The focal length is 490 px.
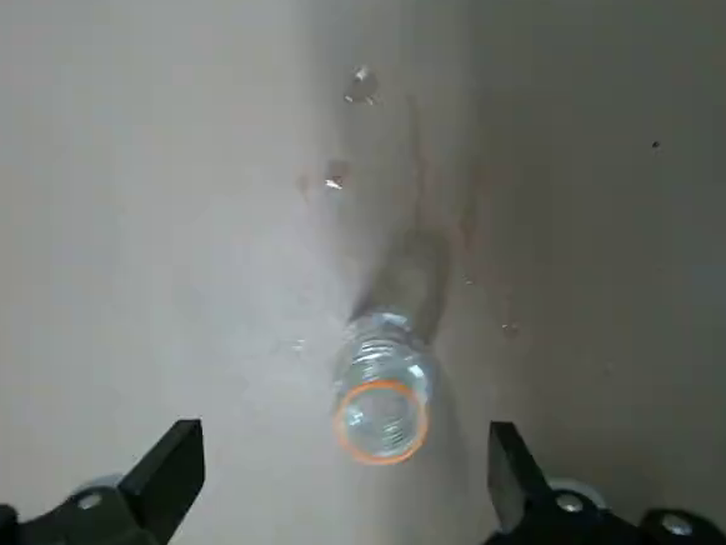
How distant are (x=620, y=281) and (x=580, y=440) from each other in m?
0.115

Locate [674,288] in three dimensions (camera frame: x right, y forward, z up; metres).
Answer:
(0.202, 0.307, -0.010)

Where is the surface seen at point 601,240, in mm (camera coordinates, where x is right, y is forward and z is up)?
(152, 303, 20)

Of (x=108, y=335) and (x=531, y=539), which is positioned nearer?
(x=531, y=539)

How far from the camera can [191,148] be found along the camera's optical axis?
30.4 cm

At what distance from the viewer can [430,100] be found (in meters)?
0.291

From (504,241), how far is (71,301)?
29.0cm

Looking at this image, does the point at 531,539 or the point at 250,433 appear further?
the point at 250,433

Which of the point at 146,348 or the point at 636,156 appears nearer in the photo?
the point at 636,156

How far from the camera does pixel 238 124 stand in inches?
11.79

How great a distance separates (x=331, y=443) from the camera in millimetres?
344

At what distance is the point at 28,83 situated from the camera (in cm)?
30.1

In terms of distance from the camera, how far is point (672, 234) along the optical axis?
30.0 cm

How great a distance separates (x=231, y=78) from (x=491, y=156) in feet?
0.542

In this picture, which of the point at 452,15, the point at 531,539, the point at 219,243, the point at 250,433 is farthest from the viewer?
the point at 250,433

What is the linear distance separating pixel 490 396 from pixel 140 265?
25.1cm

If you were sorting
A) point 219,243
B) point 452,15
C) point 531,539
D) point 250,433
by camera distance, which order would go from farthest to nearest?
point 250,433
point 219,243
point 452,15
point 531,539

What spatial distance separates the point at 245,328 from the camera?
32.8 centimetres

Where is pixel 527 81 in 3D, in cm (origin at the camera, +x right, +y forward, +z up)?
(9.8, 28.5, 11.4)

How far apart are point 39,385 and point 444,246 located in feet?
0.981

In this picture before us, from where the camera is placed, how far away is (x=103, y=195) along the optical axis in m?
0.313

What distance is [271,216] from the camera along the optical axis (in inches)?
12.23

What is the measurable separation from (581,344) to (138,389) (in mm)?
306
